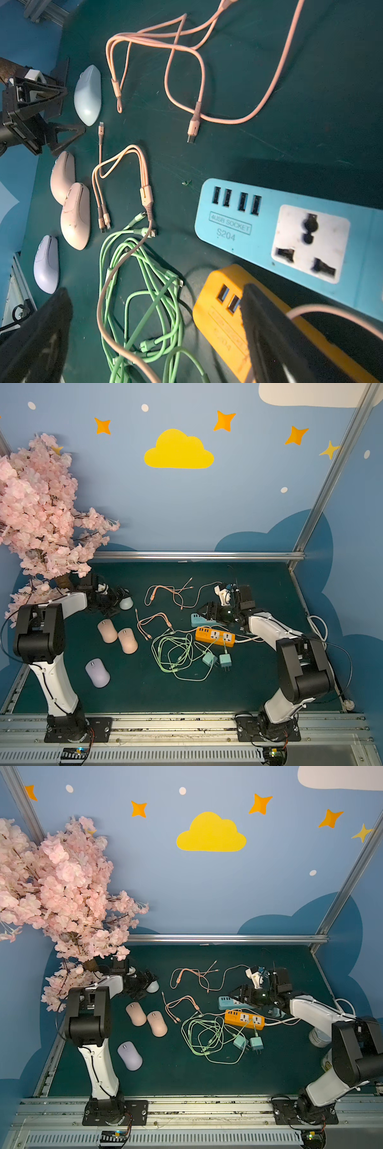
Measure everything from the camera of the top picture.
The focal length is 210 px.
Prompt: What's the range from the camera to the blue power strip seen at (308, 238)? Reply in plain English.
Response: Depth: 14.3 centimetres.

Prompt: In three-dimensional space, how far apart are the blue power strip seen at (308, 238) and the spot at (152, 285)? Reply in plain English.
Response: Looks like 16.7 centimetres.

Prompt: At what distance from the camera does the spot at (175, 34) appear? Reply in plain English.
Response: That's 25.9 centimetres.

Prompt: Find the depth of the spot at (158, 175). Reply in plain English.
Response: It's roughly 26.3 centimetres from the lens.

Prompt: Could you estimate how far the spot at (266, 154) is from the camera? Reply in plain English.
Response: Close to 19.2 centimetres.

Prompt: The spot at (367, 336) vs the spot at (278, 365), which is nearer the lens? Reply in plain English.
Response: The spot at (278, 365) is the nearer one.

